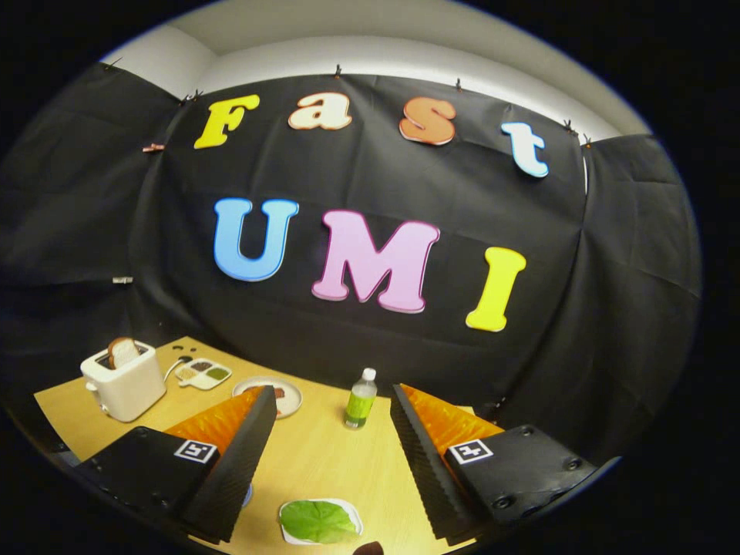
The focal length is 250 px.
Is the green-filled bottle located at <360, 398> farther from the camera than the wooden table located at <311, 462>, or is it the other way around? The green-filled bottle, I'd say.
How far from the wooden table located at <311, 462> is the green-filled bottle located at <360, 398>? About 21.8 cm.
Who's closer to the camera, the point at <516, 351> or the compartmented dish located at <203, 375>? The compartmented dish located at <203, 375> is closer to the camera.
